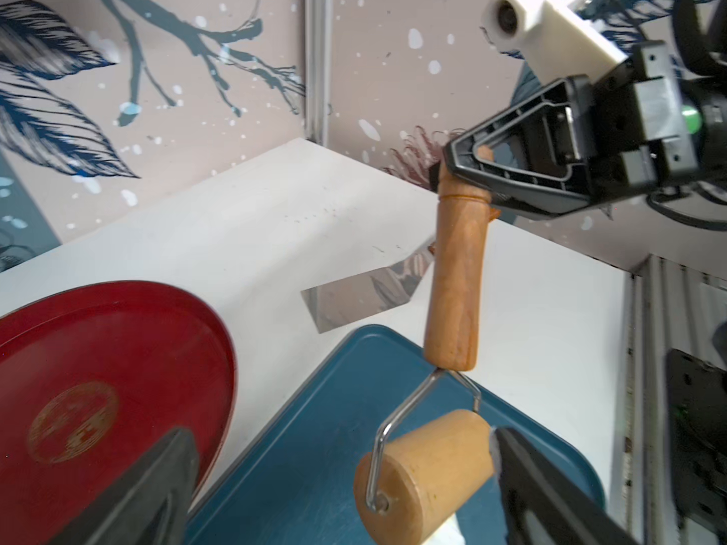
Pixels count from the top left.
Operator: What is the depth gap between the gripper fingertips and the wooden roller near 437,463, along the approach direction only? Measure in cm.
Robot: 3.6 cm
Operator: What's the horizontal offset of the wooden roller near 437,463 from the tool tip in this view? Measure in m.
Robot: Right: 0.043 m
